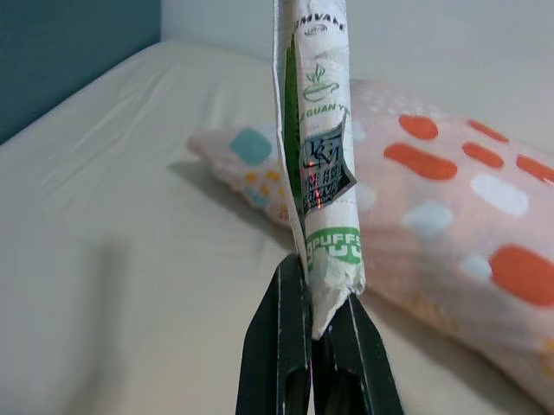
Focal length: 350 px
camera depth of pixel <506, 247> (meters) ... 0.317
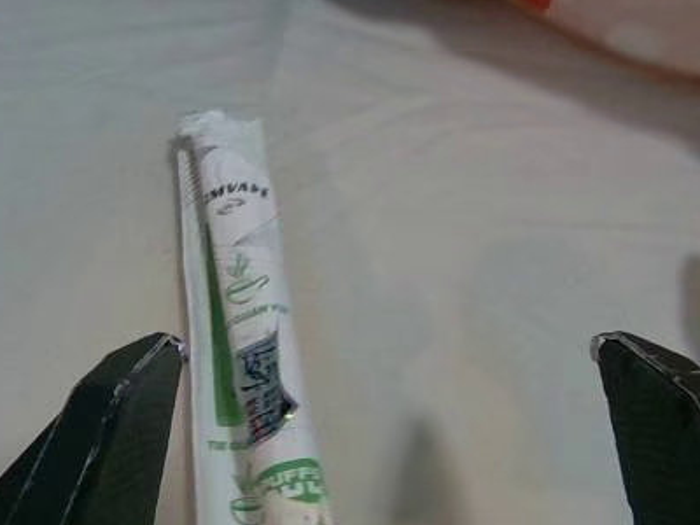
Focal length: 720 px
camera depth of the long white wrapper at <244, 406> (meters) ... 0.179
